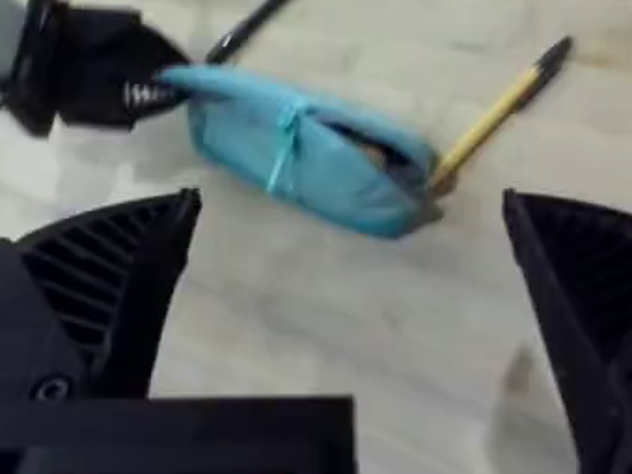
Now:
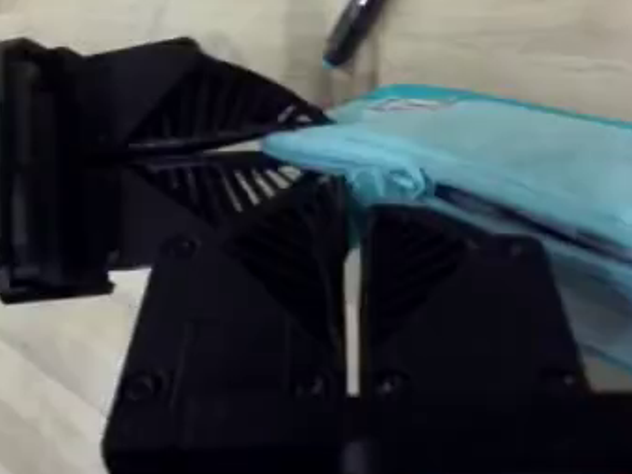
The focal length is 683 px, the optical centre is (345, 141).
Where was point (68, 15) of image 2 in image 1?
hidden
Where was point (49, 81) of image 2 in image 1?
[56, 15]
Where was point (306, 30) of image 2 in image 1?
[198, 48]
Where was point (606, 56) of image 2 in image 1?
[346, 82]
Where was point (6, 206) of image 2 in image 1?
[20, 62]
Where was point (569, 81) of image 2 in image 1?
[326, 91]
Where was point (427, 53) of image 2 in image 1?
[262, 69]
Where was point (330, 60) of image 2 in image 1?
[208, 64]
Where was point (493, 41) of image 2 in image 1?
[296, 68]
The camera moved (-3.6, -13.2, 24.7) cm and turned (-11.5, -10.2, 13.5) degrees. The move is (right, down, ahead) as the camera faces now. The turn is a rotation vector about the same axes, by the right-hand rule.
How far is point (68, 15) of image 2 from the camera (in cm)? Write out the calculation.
Match in image 1: hidden, so can't triangulate
Estimated depth ~ 56.3 cm
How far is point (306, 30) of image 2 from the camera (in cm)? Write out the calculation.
Match in image 1: (198, 48)
Lens distortion: small
Without the rotation = (198, 48) rotated by (11.5, 10.2, -13.5) degrees = (283, -68)
Parallax in y = -68 - 30 = -98 px
Pixels from centre = -68 - 141 = -209 px
Depth = (focal length * move down - pixels from centre * move ahead) / parallax = (683 * (-13.2) - (-209) * 24.7) / (-98) = (-9015.6 - (-5162.3)) / (-98) = -3853.3 / (-98) = 39.3 cm
